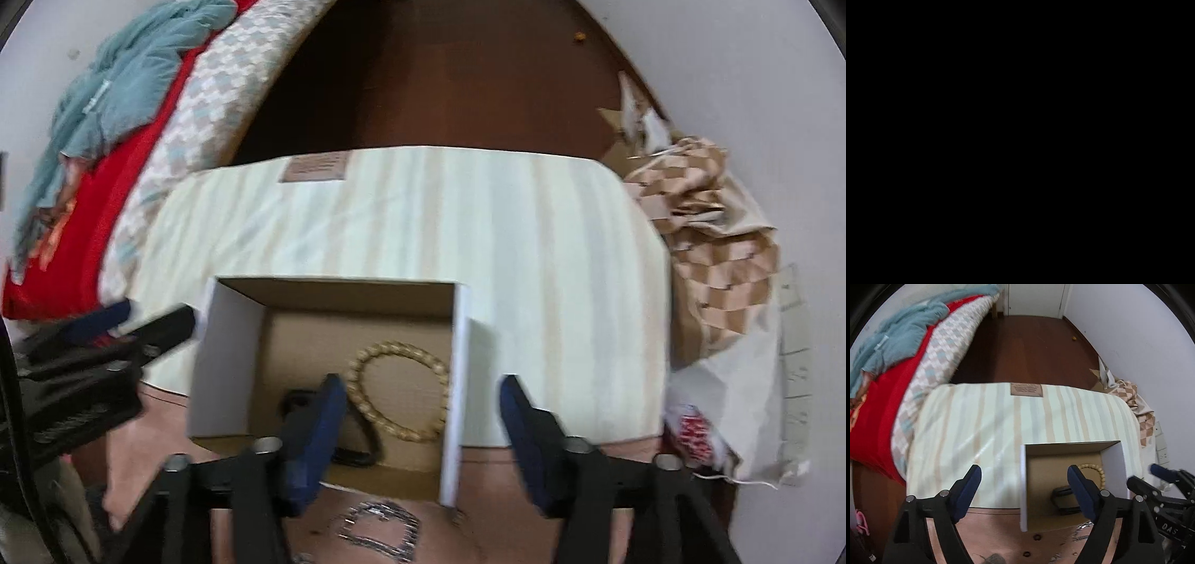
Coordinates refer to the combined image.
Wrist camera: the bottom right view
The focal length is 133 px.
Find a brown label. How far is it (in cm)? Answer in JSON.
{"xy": [1026, 390], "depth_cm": 29.5}
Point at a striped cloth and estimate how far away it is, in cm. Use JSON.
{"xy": [990, 422], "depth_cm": 25.8}
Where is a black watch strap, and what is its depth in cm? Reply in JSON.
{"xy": [1065, 501], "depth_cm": 20.8}
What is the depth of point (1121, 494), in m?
0.167
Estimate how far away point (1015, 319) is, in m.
1.382
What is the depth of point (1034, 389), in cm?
29.8
